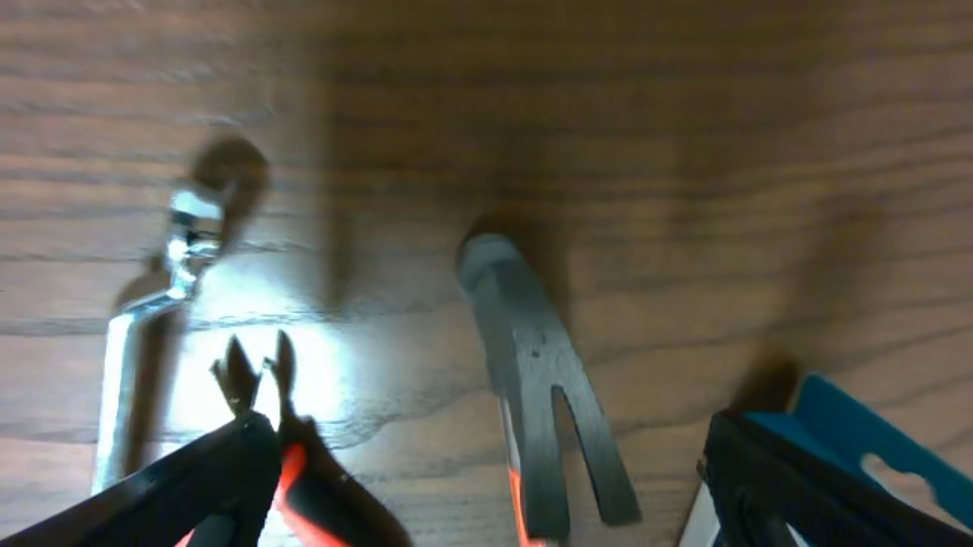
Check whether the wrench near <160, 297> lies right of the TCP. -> No.
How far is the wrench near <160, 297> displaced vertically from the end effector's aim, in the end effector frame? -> Up: 26 mm.
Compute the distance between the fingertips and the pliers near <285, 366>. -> 57 mm.
